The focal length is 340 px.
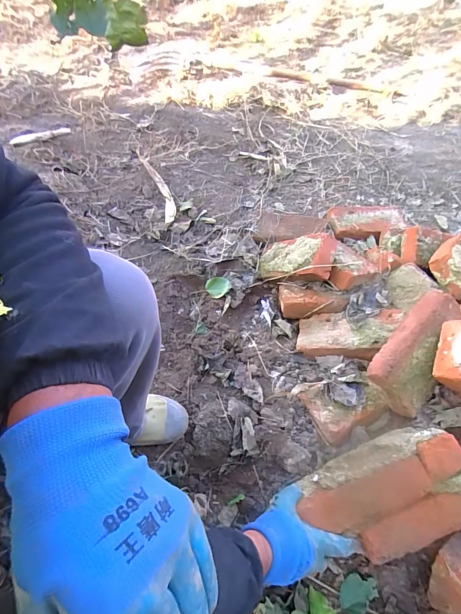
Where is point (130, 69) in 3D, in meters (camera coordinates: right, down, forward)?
(-0.405, -0.969, 1.362)

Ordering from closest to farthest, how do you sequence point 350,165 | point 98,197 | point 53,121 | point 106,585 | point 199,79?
point 106,585 → point 98,197 → point 53,121 → point 350,165 → point 199,79

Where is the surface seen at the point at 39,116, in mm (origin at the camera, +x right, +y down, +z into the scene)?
(-627, -627, 1107)

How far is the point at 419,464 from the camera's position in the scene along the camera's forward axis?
50.3 cm

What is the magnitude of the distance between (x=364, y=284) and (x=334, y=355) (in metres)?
0.20

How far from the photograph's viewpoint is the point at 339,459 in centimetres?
58.3

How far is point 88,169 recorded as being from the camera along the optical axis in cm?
101.7

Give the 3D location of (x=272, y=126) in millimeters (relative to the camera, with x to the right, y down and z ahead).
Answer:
(164, -708, 1307)

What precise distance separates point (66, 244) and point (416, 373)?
0.59 meters

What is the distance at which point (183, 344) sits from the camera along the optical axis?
2.813 feet

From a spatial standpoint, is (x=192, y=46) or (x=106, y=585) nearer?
(x=106, y=585)

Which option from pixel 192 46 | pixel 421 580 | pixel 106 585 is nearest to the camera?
pixel 106 585

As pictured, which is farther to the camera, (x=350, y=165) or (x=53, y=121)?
(x=350, y=165)

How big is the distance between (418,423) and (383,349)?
139mm

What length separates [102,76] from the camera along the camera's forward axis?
4.236 feet

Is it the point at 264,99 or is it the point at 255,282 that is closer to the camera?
the point at 255,282

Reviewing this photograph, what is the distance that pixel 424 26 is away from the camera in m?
1.62

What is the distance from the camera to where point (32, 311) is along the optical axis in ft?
0.76

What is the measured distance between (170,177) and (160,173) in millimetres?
34

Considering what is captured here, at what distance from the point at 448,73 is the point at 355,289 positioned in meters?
1.38

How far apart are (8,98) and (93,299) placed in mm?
1279

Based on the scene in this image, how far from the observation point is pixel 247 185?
1194mm

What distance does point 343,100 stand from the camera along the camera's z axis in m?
1.42
